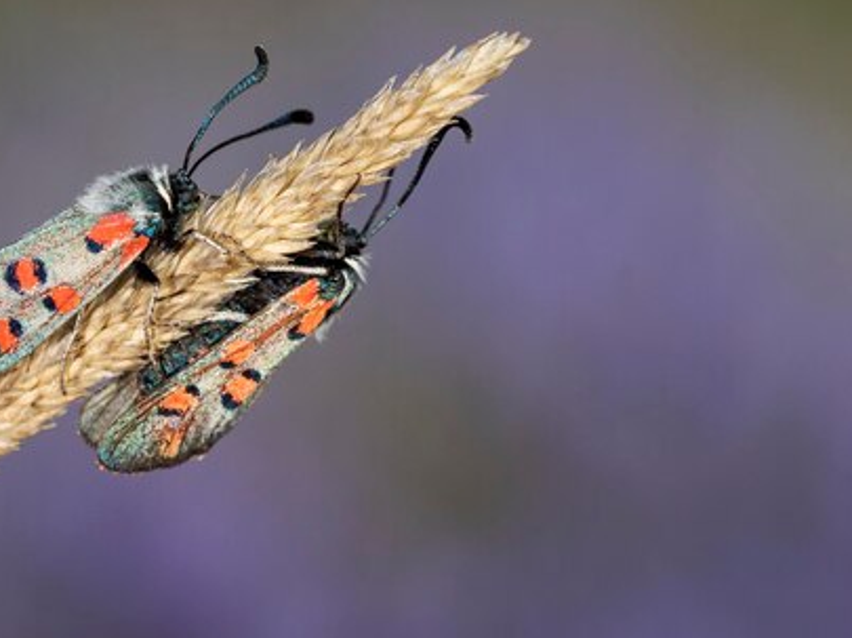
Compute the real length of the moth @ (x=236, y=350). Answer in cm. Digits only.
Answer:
2.7
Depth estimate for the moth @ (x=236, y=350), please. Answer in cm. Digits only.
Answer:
10.8
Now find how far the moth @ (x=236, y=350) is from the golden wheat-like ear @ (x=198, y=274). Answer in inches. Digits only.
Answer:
0.3
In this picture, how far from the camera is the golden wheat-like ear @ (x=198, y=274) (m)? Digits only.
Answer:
0.103
